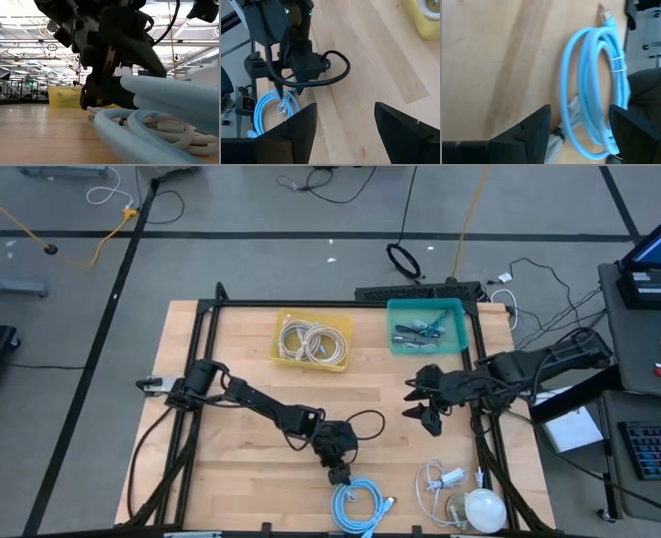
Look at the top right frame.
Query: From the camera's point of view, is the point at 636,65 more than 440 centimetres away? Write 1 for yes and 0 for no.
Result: 0
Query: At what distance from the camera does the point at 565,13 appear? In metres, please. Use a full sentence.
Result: Measured from the camera, the point at 565,13 is 0.142 metres away.
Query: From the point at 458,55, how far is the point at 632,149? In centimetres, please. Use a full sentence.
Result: The vector from the point at 458,55 to the point at 632,149 has a length of 10.5 centimetres.
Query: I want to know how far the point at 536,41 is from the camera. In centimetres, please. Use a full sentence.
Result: The distance between the lens and the point at 536,41 is 12.0 centimetres.
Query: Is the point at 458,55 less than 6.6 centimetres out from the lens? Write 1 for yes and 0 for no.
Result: 0
